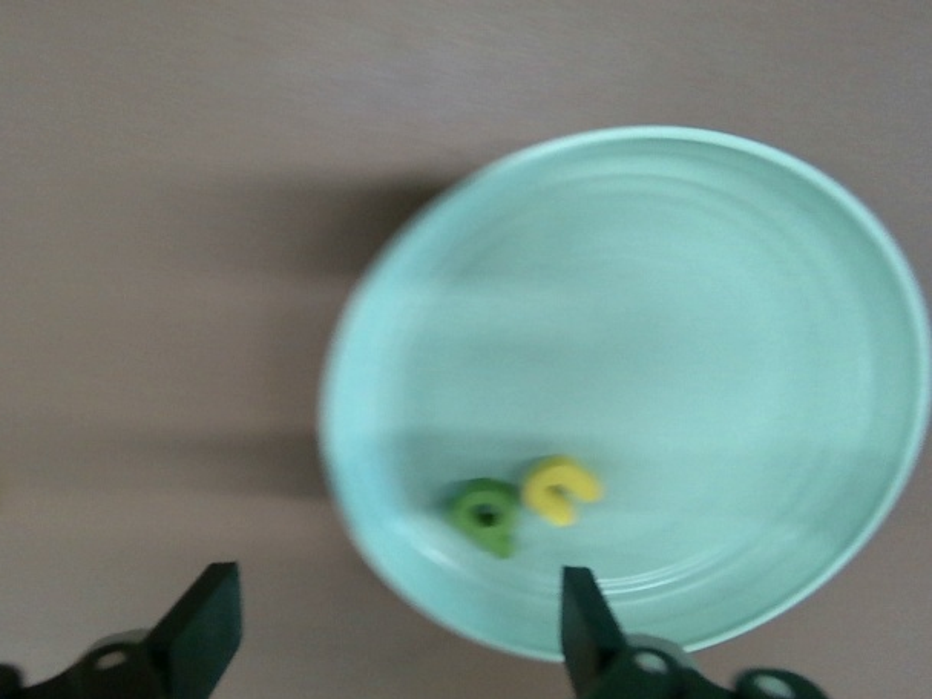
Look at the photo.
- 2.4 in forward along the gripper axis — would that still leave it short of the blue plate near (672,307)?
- No
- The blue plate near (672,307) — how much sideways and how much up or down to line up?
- Right by 3.5 in, up by 3.0 in
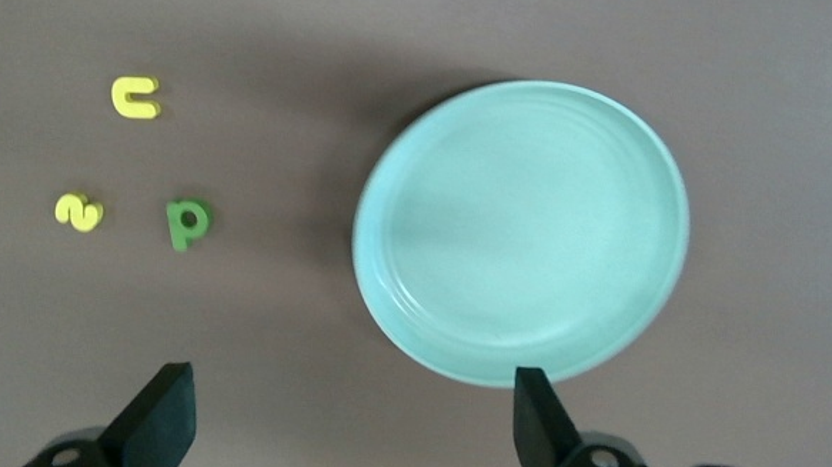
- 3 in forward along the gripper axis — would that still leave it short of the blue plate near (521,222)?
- Yes
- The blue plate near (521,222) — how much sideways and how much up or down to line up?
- Right by 3.6 in, up by 0.5 in
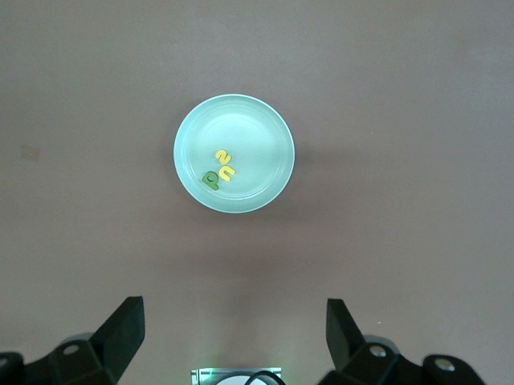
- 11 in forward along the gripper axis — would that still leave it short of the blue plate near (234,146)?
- Yes
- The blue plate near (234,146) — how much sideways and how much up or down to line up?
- Left by 1.0 in, up by 3.8 in
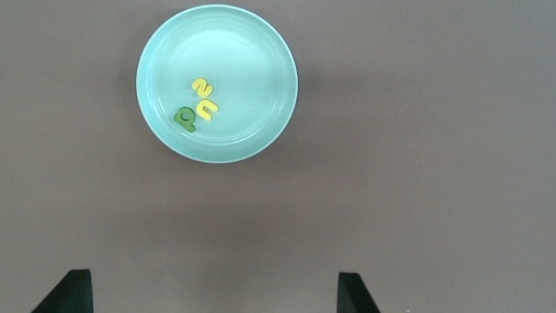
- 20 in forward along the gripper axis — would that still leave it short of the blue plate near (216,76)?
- No
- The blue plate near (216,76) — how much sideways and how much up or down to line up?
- Left by 0.9 in, up by 3.4 in
